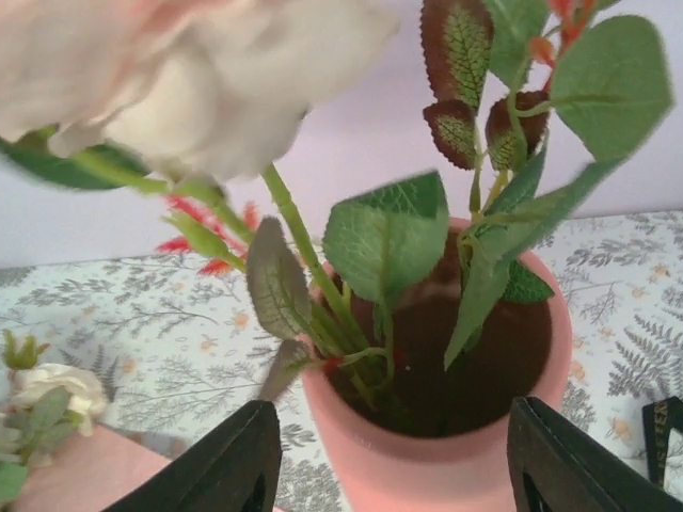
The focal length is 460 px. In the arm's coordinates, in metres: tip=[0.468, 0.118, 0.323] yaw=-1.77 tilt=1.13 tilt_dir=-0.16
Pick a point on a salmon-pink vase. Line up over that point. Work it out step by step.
Salmon-pink vase: pixel (402, 474)
Spot straight below the gripper: (411, 468)
Error right in the picture ≈ -0.002 m
Error up in the picture ≈ 0.000 m
Picture right, in the arm's axes = (cos(yaw), sin(yaw)) = (cos(-1.77), sin(-1.77)) = (-0.198, -0.980)
Picture up, in the arm's axes = (-sin(yaw), cos(yaw)) = (0.980, -0.198)
Move = error right × picture right + error up × picture up = -0.002 × (-0.198, -0.980) + 0.000 × (0.980, -0.198) = (0.000, 0.002) m
New position = tip + move = (0.468, 0.118) + (0.000, 0.002) = (0.468, 0.120) m
Length of the move = √(0.000² + 0.002²) = 0.002 m
Lined up before moving (within 0.02 m)? 0.002 < 0.02, so yes
